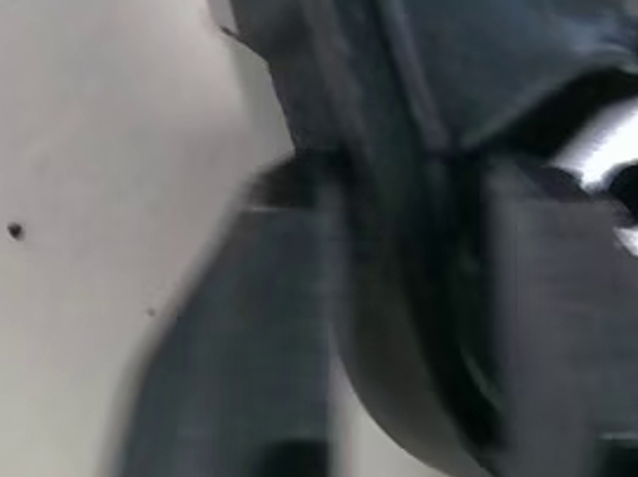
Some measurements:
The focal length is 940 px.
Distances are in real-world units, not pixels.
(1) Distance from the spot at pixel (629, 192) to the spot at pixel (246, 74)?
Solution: 0.050 m
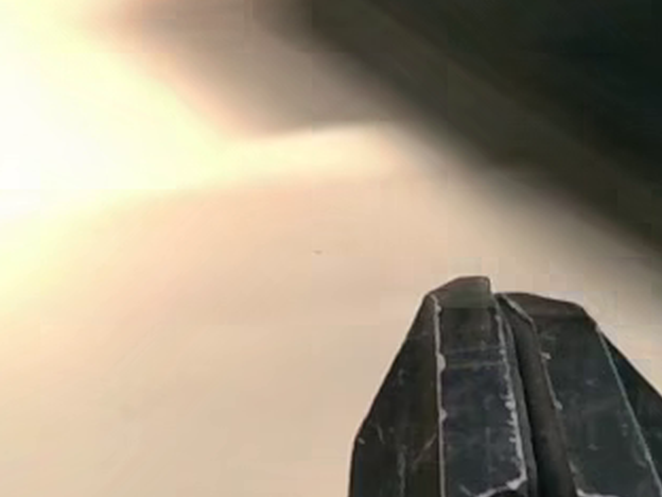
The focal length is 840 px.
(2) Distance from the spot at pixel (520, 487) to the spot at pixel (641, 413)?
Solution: 0.016 m
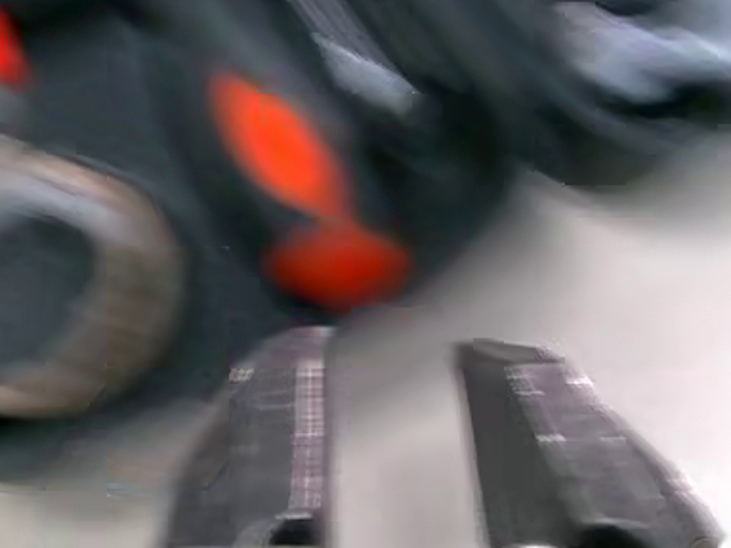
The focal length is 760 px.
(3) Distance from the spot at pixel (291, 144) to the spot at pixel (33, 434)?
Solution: 0.068 m
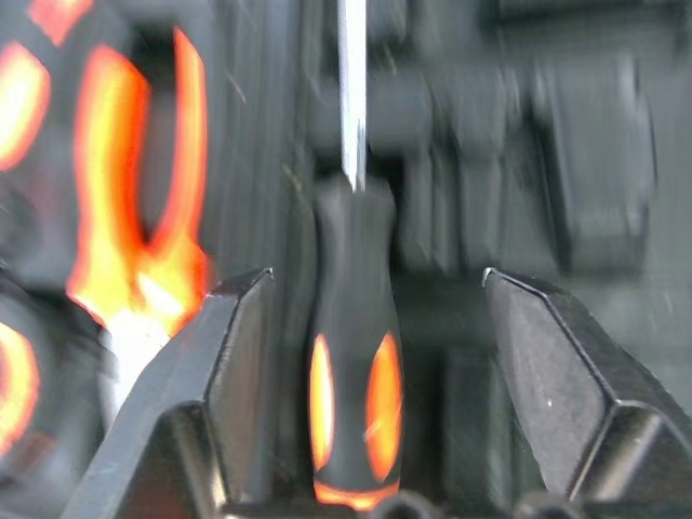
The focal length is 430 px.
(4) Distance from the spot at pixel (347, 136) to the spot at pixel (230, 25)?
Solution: 0.052 m
